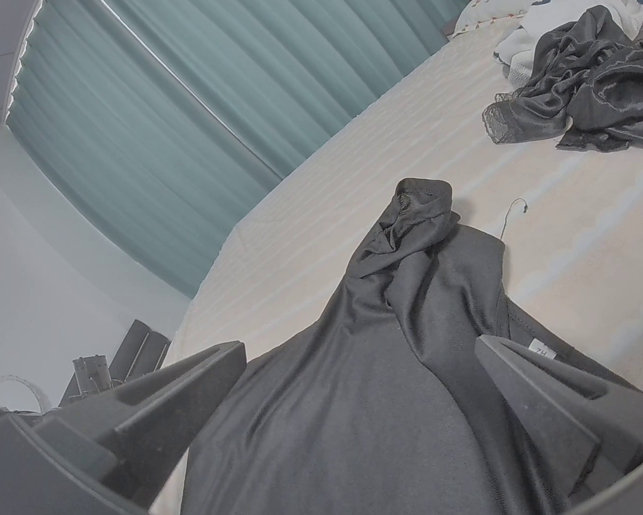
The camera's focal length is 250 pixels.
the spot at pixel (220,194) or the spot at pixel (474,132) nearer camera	spot at pixel (474,132)
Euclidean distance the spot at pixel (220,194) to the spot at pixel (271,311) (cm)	152
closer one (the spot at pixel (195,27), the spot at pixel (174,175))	spot at pixel (195,27)
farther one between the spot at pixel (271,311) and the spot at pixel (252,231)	spot at pixel (252,231)
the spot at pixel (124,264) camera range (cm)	208
